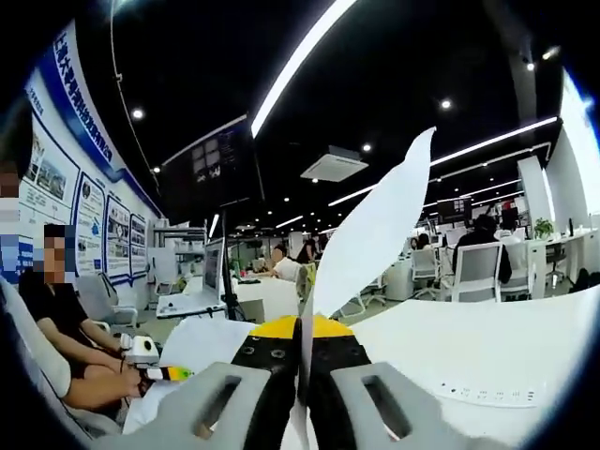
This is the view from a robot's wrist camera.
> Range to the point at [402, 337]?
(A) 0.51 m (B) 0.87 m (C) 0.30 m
A
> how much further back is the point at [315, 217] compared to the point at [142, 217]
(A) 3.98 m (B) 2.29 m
B
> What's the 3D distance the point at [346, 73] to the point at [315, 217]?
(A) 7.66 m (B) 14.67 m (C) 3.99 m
C
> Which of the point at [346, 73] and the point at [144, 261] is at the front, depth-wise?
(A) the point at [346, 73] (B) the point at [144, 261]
A
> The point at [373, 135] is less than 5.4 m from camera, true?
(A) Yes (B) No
A
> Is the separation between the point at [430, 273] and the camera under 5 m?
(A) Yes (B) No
A
